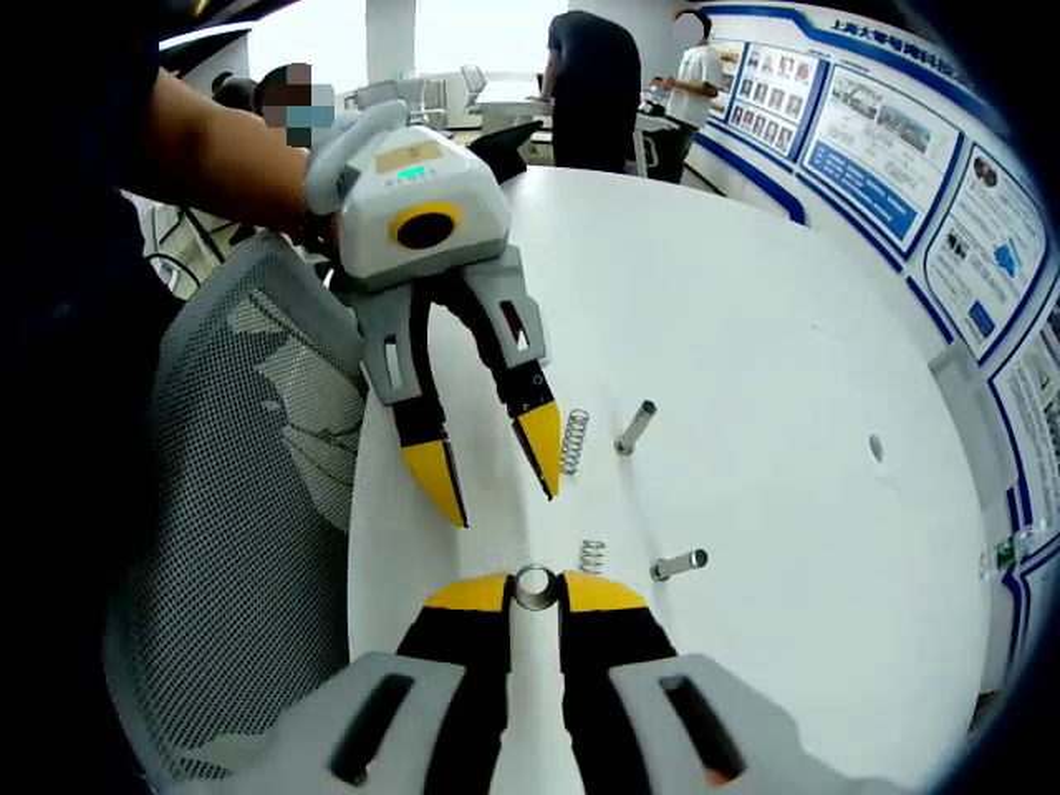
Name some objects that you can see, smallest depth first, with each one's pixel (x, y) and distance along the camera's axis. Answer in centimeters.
- metal pin: [663, 568]; 20.9 cm
- metal spring: [592, 552]; 22.7 cm
- metal pin: [625, 446]; 26.4 cm
- metal spring: [575, 431]; 27.7 cm

